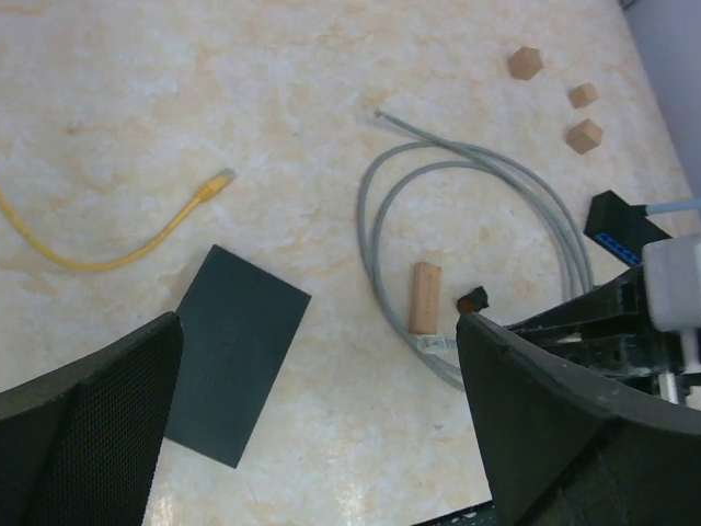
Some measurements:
Between pixel <199, 276> and pixel <691, 77>, the one closer to the camera is pixel <199, 276>.
Relative to the camera, pixel <464, 39> sits at a depth of 0.661 m.
The depth of pixel <125, 183> minus the depth of pixel <532, 357> comes out to 0.307 m.
Of pixel <23, 335> and pixel <360, 395>, the more distant from the viewpoint is pixel <360, 395>.
The estimated distance from pixel <23, 335> to pixel <360, 395> is 0.291 m.
